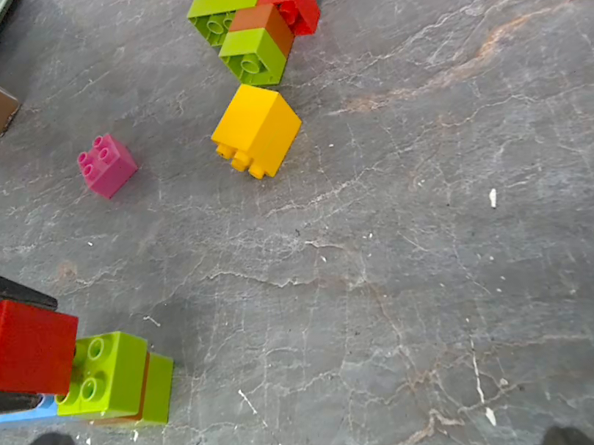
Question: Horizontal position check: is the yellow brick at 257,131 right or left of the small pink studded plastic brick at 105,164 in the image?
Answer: right

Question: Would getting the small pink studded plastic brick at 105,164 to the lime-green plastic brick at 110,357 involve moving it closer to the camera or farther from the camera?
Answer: closer

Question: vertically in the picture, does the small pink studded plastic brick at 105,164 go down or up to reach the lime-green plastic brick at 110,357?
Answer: down

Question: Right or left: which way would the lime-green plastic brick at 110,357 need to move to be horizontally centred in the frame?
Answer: right

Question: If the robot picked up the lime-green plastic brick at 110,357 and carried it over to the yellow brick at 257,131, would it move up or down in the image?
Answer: up

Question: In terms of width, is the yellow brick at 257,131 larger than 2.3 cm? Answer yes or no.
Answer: yes

